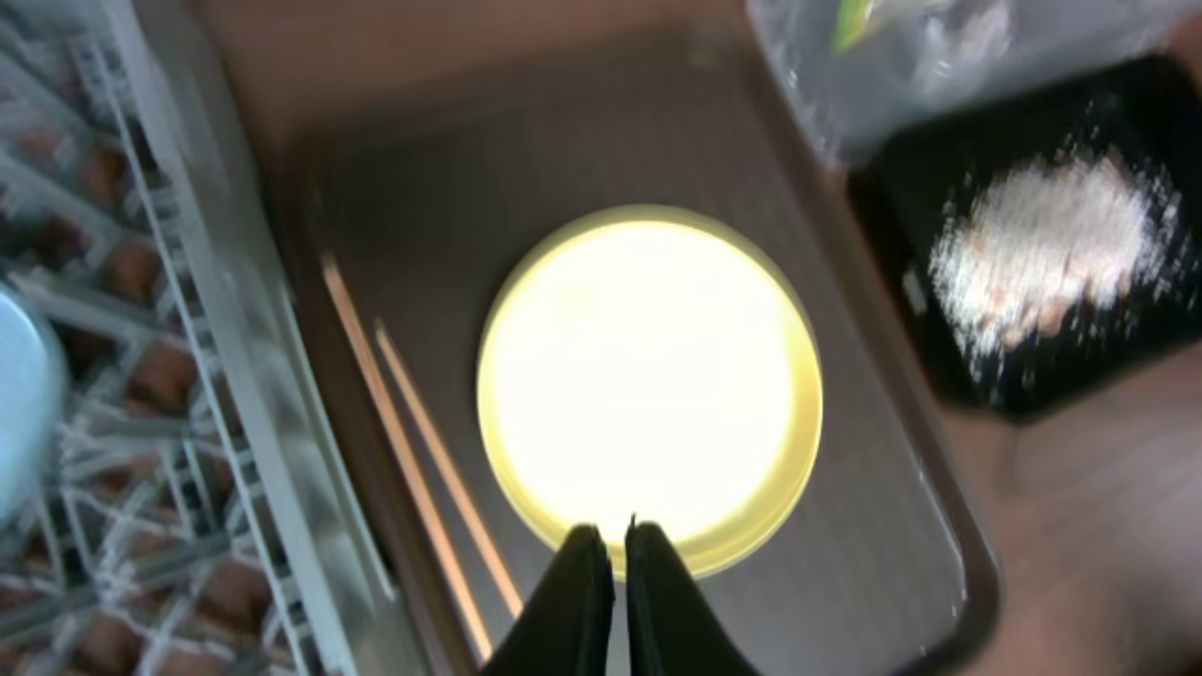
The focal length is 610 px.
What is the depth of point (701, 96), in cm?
37.7
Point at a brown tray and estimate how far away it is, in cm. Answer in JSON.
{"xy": [432, 186], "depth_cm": 33.3}
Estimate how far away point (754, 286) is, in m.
0.36
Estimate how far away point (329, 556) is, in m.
0.23
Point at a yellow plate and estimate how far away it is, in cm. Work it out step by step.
Location: (648, 385)
Opposite edges: (477, 391), (821, 391)
Size in pixels = 821 - 477 = 344 px
Real size: about 19.4 cm
Distance = focal length * real size / size in pixels = 610 * 19.4 / 344 = 34.4 cm
